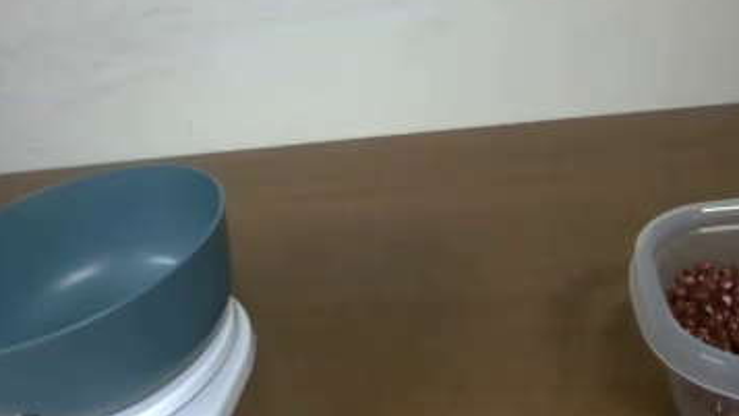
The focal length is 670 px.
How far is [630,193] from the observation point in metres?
0.47

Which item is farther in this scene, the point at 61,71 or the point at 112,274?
the point at 61,71

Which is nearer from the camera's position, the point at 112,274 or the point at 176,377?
the point at 176,377

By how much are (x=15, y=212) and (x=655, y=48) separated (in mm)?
492

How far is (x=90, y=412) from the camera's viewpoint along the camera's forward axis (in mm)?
299

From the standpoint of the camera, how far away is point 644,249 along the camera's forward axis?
0.942ft

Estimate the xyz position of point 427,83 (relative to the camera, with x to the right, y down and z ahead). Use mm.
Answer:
(53, -112, 608)

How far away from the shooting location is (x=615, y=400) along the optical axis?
31.3 centimetres

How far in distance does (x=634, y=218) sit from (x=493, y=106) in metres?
0.20

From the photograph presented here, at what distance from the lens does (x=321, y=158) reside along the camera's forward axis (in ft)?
2.06

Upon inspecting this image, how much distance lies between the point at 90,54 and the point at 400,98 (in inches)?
12.11

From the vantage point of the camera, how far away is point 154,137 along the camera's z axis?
0.69m

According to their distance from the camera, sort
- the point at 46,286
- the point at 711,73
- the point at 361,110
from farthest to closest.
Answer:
1. the point at 361,110
2. the point at 711,73
3. the point at 46,286

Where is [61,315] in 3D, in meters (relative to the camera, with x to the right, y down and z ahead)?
(-0.179, 0.063, 0.394)

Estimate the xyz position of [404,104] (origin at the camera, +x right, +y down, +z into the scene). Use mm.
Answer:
(33, -96, 623)

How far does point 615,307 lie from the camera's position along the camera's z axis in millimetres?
370

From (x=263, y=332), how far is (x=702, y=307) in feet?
0.81

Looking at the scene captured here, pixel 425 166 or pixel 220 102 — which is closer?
pixel 425 166

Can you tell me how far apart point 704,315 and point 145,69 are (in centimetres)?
54.9

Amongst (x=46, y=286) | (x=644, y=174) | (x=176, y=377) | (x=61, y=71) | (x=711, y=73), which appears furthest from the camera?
(x=61, y=71)

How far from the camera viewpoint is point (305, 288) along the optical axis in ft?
1.46

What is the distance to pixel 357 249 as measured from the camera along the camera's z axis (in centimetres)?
47.5

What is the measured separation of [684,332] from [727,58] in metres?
0.40
